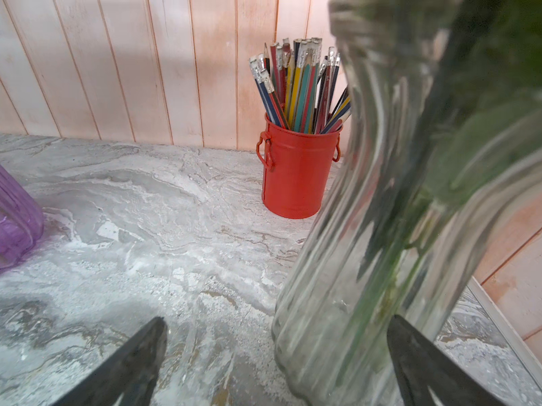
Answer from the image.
What distance separates pixel (483, 352) from the camera, in cm? A rough figure will do. Answer: 20 cm
Nearer to camera: pixel (318, 174), or pixel (130, 199)? Answer: Pixel (318, 174)
Give me the range from the camera to pixel (124, 72). (Unit: cm) A rough figure will do. Answer: 41 cm
How far off is pixel (113, 380) from whoever took this picture, in cm? A rough figure will do. Answer: 7 cm
Compute the depth of pixel (68, 379) in camera coordinates. (Unit: cm) A rough figure will do. Answer: 17 cm
